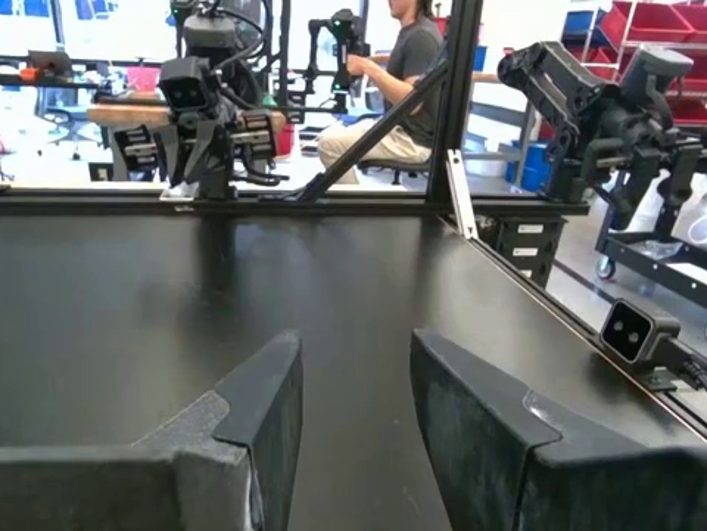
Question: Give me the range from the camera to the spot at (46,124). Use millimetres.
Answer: 3457 mm

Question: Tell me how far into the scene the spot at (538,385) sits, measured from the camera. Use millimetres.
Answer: 404 mm

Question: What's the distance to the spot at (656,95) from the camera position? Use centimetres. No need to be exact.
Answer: 64 cm

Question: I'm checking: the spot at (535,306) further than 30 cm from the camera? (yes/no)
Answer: Yes

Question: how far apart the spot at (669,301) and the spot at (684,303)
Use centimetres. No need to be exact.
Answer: 8 cm

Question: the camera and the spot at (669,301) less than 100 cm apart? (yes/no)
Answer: No

